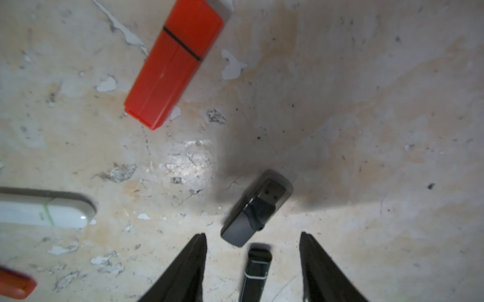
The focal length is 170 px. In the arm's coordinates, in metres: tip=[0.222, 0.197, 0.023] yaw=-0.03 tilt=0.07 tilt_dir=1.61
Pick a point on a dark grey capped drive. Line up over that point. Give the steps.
Dark grey capped drive: pixel (255, 209)
Spot straight below the gripper: (246, 227)
Gap right in the image ≈ 0.005 m
Gap up in the image ≈ 0.013 m
Image right, in the arm's axes = (cos(yaw), sin(yaw)) = (cos(-0.03), sin(-0.03)) = (1.000, -0.030)
Image up, in the arm's axes = (-sin(yaw), cos(yaw)) = (0.030, 1.000)
Move = gap right · image right + gap up · image up = 0.005 · (1.000, -0.030) + 0.013 · (0.030, 1.000) = (0.005, 0.013) m
New position = tip + move = (0.222, 0.197) + (0.005, 0.013) = (0.227, 0.210) m
Distance to move = √(0.005² + 0.013²) = 0.014 m
Already lined up (within 0.02 m)? 0.014 < 0.02, so yes
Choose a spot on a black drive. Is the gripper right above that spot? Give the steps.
Black drive: pixel (255, 272)
Spot straight below the gripper: (246, 227)
Gap right in the image ≈ 0.006 m
Gap up in the image ≈ -0.039 m
Image right, in the arm's axes = (cos(yaw), sin(yaw)) = (cos(-0.03), sin(-0.03)) = (1.000, -0.030)
Image up, in the arm's axes = (-sin(yaw), cos(yaw)) = (0.030, 1.000)
Move = gap right · image right + gap up · image up = 0.006 · (1.000, -0.030) + (-0.039) · (0.030, 1.000) = (0.005, -0.039) m
New position = tip + move = (0.222, 0.197) + (0.005, -0.039) = (0.227, 0.158) m
Distance to move = √(0.005² + (-0.039)²) = 0.039 m
Lined up (within 0.02 m)? 0.039 ≥ 0.02, so no
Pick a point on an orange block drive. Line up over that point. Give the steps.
Orange block drive: pixel (174, 63)
Spot straight below the gripper: (246, 227)
Gap right in the image ≈ -0.031 m
Gap up in the image ≈ 0.087 m
Image right, in the arm's axes = (cos(yaw), sin(yaw)) = (cos(-0.03), sin(-0.03)) = (1.000, -0.030)
Image up, in the arm's axes = (-sin(yaw), cos(yaw)) = (0.030, 1.000)
Move = gap right · image right + gap up · image up = -0.031 · (1.000, -0.030) + 0.087 · (0.030, 1.000) = (-0.028, 0.088) m
New position = tip + move = (0.222, 0.197) + (-0.028, 0.088) = (0.194, 0.285) m
Distance to move = √((-0.028)² + 0.088²) = 0.092 m
Already lined up (within 0.02 m)? 0.092 ≥ 0.02, so no
